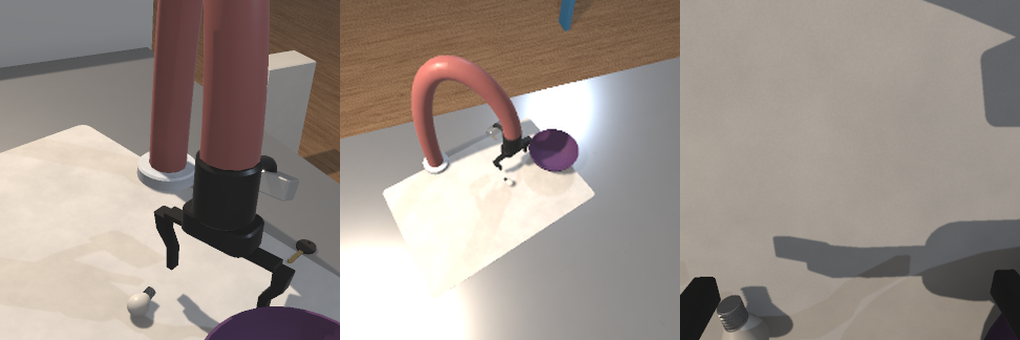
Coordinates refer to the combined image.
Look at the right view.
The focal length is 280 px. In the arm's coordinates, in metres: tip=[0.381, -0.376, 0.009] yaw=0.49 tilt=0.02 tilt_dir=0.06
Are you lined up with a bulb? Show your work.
Bulb: pixel (739, 321)
Going straight down, the gripper lands at: (853, 235)
Error right in the image ≈ -0.056 m
Error up in the image ≈ -0.038 m
Image right, in the arm's axes = (cos(yaw), sin(yaw)) = (cos(0.49), sin(0.49)) = (0.882, 0.471)
Image up, in the arm's axes = (-sin(yaw), cos(yaw)) = (-0.471, 0.882)
Move = error right × image right + error up × image up = -0.056 × (0.882, 0.471) + (-0.038) × (-0.471, 0.882) = (-0.031, -0.060) m
Goal = tip + move = (0.381, -0.376) + (-0.031, -0.060) = (0.350, -0.436) m
Distance to move = √((-0.031)² + (-0.060)²) = 0.068 m
Lined up (within 0.02 m)? 0.068 ≥ 0.02, so no
